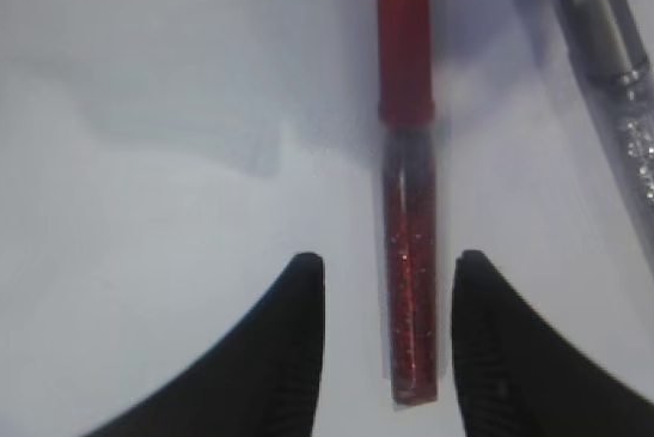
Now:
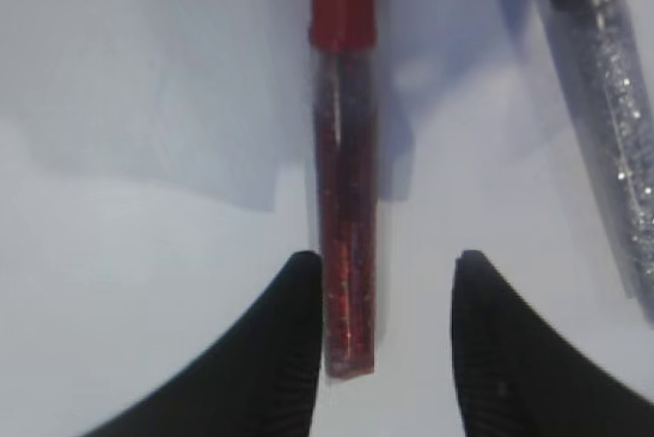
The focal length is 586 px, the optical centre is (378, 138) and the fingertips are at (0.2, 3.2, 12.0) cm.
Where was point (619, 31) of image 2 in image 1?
[649, 105]
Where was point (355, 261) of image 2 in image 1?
[419, 301]
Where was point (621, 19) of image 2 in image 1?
[649, 95]
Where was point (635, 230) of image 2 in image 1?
out of view
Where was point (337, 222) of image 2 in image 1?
[402, 267]
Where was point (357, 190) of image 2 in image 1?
[419, 241]
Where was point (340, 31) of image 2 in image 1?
[401, 107]
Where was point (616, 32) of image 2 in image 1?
[646, 106]
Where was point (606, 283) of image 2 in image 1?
out of view
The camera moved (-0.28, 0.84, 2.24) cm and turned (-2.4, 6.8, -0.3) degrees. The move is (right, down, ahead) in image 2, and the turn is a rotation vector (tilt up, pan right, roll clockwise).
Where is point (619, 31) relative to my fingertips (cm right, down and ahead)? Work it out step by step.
Same point in image 1: (649, 105)
Lens distortion: small
With the camera's turn undone = (649, 105) rotated by (2.4, -6.8, 0.3) degrees = (570, 84)
Shift in y = 84 - 31 = 53 px
Pixels from centre = 84 - 138 = -54 px
Depth = (focal length × move down - pixels from centre × move ahead) / shift = (586 × 0.84 - (-54) × 2.24) / 53 = (492.24 - (-120.96)) / 53 = 613.2 / 53 = 11.6 cm
Right of the camera = (x - centre x) × depth / focal length = (619 - 378) × 11.6 / 586 = 4.8 cm
Down from the camera = (y - centre y) × depth / focal length = (31 - 138) × 11.6 / 586 = -2.1 cm
From the fingertips = (right, down, depth) - fingertips = (4.8, -2.1, 11.6) - (0.2, 3.2, 12.0) = (4.6, -5.3, -0.4) cm
Is that point where the fingertips would close? no
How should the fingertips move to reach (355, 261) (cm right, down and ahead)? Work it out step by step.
Same point in image 1: (419, 301)
Lens distortion: small
With the camera's turn undone = (419, 301) rotated by (2.4, -6.8, 0.3) degrees = (349, 275)
Shift in y = 275 - 261 = 14 px
Pixels from centre = 275 - 138 = 137 px
Depth = (focal length × move down - pixels from centre × move ahead) / shift = (586 × 0.84 - 137 × 2.24) / 14 = (492.24 - 306.88) / 14 = 185.36 / 14 = 13.2 cm
Right of the camera = (x - centre x) × depth / focal length = (355 - 378) × 13.2 / 586 = -0.5 cm
Down from the camera = (y - centre y) × depth / focal length = (261 - 138) × 13.2 / 586 = 2.8 cm
From the fingertips = (right, down, depth) - fingertips = (-0.5, 2.8, 13.2) - (0.2, 3.2, 12.0) = (-0.7, -0.4, 1.2) cm
Is that point where the fingertips would close? maybe
